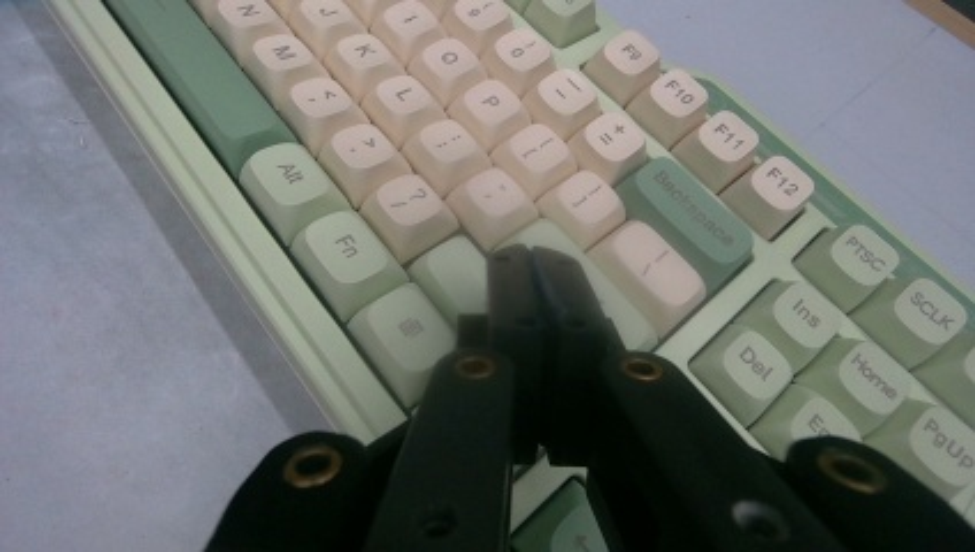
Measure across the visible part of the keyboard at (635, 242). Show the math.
Real size ≈ 21.2 cm
Edge pixels: (166, 179), (957, 286)
Size in the image = √((957 - 166)² + (286 - 179)²) = 798 px
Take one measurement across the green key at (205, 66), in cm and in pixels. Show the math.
Real size ≈ 1.8 cm
Edge pixels: (170, 92), (226, 52)
Size in the image = √((226 - 170)² + (92 - 52)²) = 69 px
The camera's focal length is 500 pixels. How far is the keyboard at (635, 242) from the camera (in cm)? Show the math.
Depth = focal length × real size / size in the image = 500 × 21.2 / 798 = 13.3 cm
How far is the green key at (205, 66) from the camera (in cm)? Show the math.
Depth = focal length × real size / size in the image = 500 × 1.8 / 69 = 13.0 cm
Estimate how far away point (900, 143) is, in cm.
22.2
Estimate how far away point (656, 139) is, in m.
0.14
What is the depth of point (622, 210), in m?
0.13
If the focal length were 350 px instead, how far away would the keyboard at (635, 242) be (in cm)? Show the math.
Depth = focal length × real size / size in the image = 350 × 21.2 / 798 = 9.3 cm
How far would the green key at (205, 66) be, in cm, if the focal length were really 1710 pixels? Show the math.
Depth = focal length × real size / size in the image = 1710 × 1.8 / 69 = 44.6 cm
